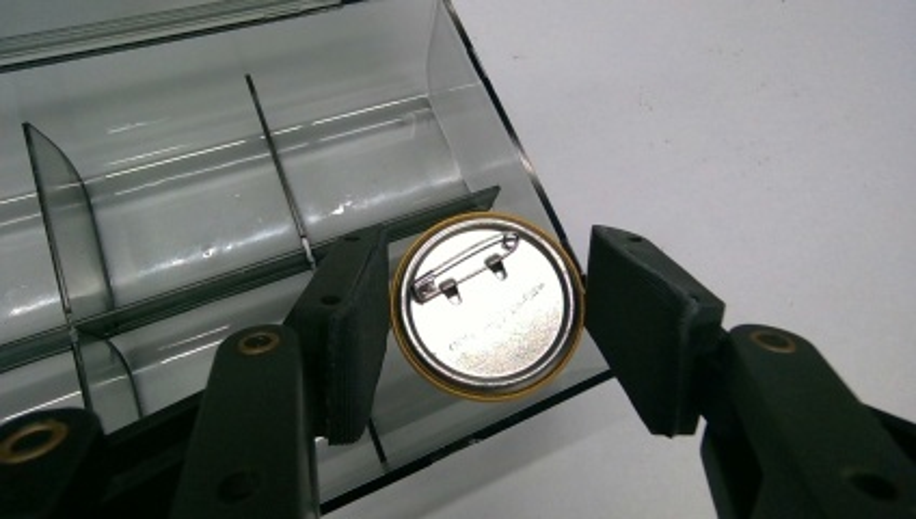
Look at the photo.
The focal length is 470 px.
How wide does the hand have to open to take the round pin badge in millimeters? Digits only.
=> 40
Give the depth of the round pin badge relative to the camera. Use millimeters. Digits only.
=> 97
